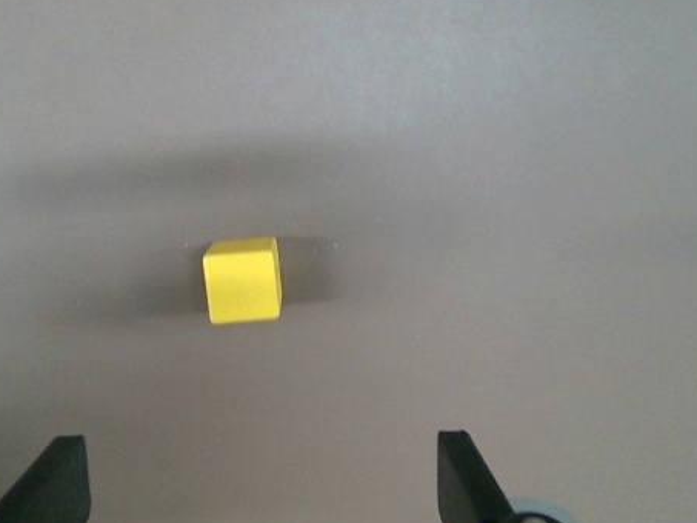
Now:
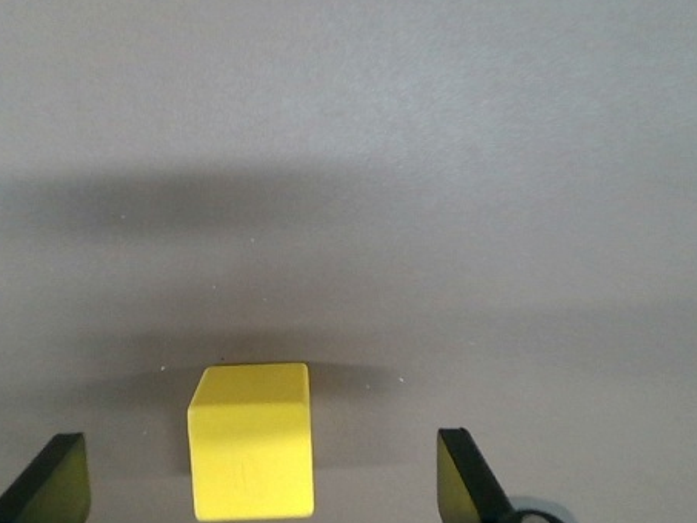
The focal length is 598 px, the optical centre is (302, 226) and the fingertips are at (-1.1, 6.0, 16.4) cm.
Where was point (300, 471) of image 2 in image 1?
[271, 292]
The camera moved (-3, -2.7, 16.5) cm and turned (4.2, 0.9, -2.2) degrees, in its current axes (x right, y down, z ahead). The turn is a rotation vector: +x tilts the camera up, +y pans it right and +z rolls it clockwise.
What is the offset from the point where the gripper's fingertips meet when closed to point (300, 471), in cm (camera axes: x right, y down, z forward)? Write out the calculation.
Same point in image 1: (271, 292)
Lens distortion: small
Corrected for the turn = (271, 292) rotated by (-4.2, -0.9, 2.2) degrees = (258, 335)
Shift in y = 335 - 471 = -136 px
Pixels from centre = 335 - 226 = 109 px
Depth = (focal length · move down - pixels from centre · move ahead) / shift = (598 · (-2.7) - 109 · 16.5) / (-136) = (-1614.6 - 1798.5) / (-136) = -3413.1 / (-136) = 25.1 cm
Right of the camera = (x - centre x) · depth / focal length = (300 - 302) · 25.1 / 598 = -0.1 cm
Down from the camera = (y - centre y) · depth / focal length = (471 - 226) · 25.1 / 598 = 10.3 cm
From the fingertips = (right, down, depth) - fingertips = (-0.1, 10.3, 25.1) - (-1.1, 6.0, 16.4) = (1.0, 4.3, 8.7) cm
Between the fingers? no
